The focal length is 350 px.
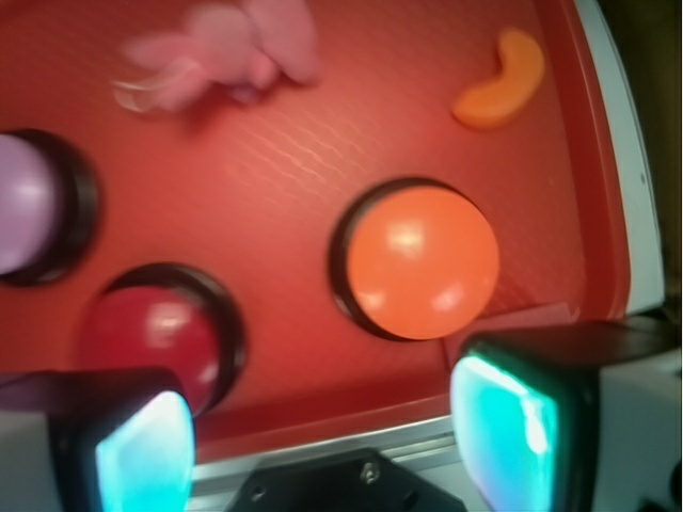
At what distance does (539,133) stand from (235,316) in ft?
0.682

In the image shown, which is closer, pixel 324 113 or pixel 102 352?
pixel 102 352

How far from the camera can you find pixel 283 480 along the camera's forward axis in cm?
19.1

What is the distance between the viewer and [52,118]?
193 millimetres

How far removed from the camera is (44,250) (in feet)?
0.568

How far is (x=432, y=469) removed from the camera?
7.98 inches

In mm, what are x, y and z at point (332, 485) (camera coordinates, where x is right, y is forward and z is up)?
(4, 189, -124)

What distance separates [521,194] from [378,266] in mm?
107

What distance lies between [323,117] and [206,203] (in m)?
0.083

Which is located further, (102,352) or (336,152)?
(336,152)

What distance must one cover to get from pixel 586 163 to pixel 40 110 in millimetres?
325

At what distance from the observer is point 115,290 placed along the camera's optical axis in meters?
0.173

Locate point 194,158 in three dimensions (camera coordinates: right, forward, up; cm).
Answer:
(-7.4, 19.8, 5.8)

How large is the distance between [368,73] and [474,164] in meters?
0.081

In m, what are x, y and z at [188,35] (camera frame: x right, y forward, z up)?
(-0.068, 0.168, 0.112)

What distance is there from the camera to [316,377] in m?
0.204

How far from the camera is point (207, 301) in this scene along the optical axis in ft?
0.583

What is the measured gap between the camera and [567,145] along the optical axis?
0.203 m

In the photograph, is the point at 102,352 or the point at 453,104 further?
the point at 453,104

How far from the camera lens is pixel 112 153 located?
0.642 ft
